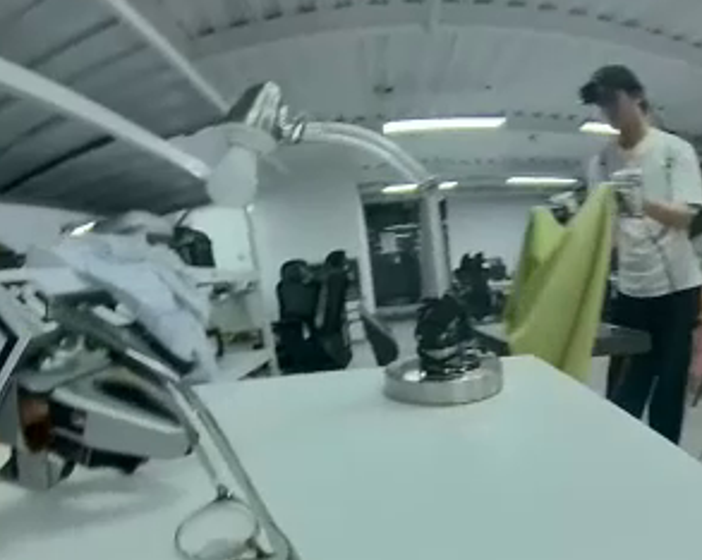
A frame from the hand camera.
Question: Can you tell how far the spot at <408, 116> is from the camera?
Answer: 169.8 in.

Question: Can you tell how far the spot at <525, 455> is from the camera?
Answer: 9.2 in.

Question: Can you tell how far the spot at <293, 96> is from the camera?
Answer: 144.1 in.

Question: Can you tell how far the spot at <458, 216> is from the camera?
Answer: 190.2 in.

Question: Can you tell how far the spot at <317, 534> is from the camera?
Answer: 6.9 in.

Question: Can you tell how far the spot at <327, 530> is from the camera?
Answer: 7.0 in.

